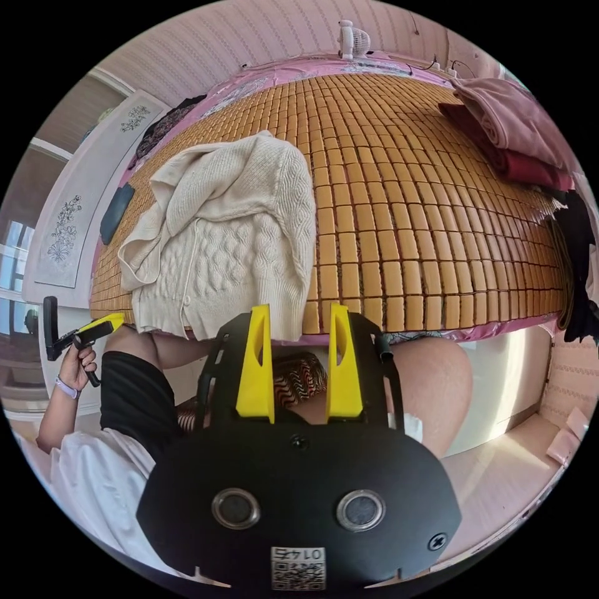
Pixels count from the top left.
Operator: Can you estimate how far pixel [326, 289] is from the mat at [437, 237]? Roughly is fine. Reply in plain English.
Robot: About 14 centimetres, straight-line.
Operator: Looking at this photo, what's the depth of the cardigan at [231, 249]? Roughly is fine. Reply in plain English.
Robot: Close to 21 centimetres.
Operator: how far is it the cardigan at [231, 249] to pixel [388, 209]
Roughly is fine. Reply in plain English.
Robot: About 20 centimetres.
